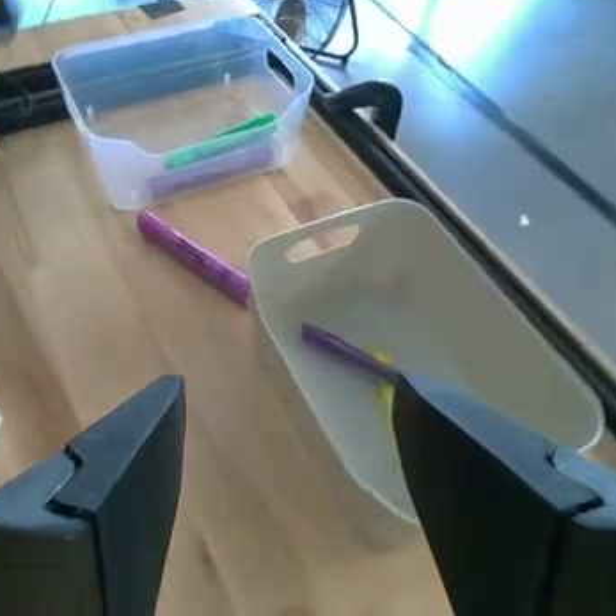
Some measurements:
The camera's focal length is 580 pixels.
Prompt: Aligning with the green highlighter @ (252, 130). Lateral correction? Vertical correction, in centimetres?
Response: 0.2 centimeters to the left / 1.6 centimeters up

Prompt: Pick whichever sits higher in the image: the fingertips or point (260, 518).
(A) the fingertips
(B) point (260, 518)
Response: A

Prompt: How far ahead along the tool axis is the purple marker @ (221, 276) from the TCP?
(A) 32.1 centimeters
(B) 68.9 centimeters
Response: A

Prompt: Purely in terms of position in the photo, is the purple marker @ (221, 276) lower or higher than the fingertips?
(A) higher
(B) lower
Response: A

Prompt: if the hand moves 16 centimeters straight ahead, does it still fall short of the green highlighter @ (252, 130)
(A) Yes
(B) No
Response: A

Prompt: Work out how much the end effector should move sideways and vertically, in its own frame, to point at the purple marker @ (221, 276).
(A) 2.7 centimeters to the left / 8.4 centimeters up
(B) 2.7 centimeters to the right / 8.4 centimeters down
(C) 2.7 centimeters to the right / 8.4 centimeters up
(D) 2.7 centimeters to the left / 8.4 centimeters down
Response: D

